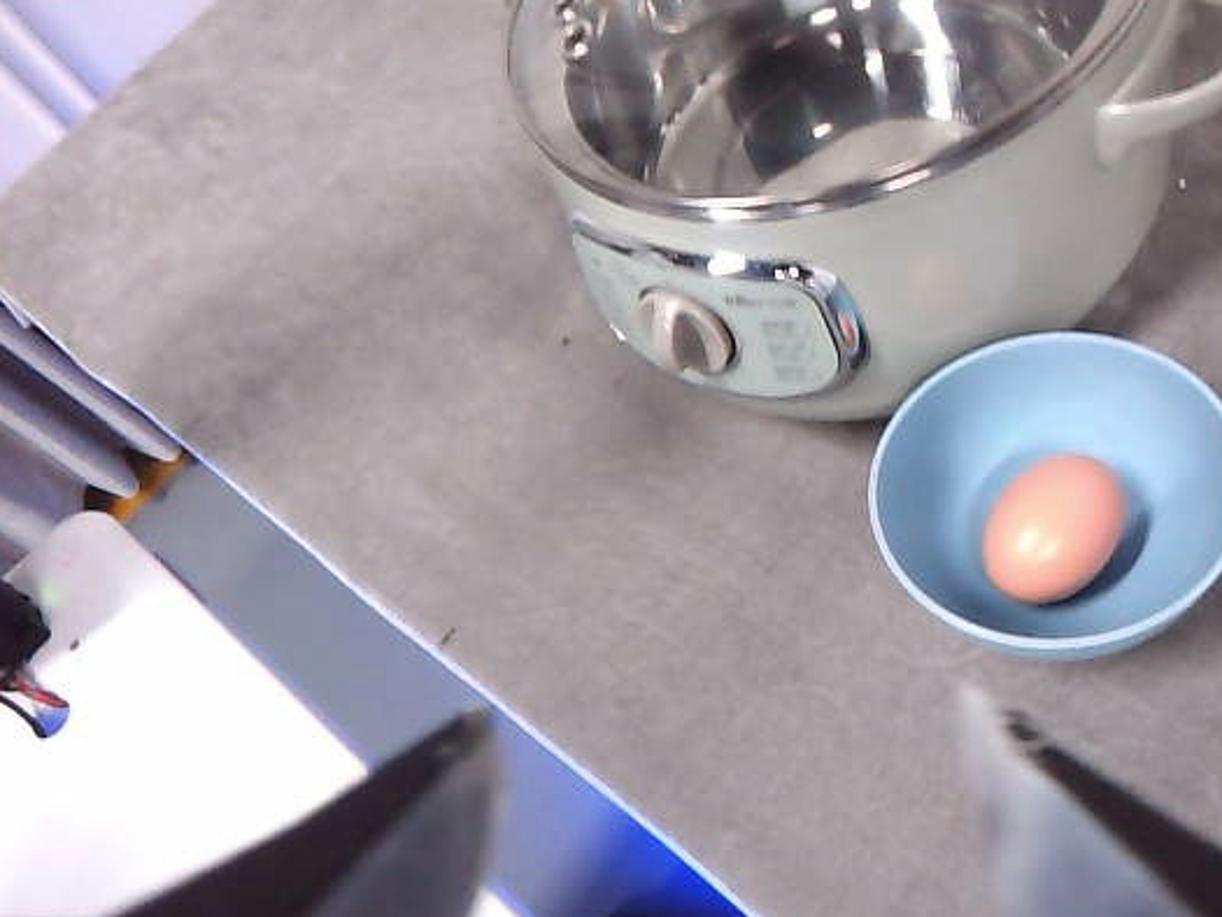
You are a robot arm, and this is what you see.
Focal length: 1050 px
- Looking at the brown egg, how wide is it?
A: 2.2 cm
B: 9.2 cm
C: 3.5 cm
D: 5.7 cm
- D: 5.7 cm
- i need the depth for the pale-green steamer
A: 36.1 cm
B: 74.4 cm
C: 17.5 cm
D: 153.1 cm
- A: 36.1 cm
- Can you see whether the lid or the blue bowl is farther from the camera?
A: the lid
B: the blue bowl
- A: the lid
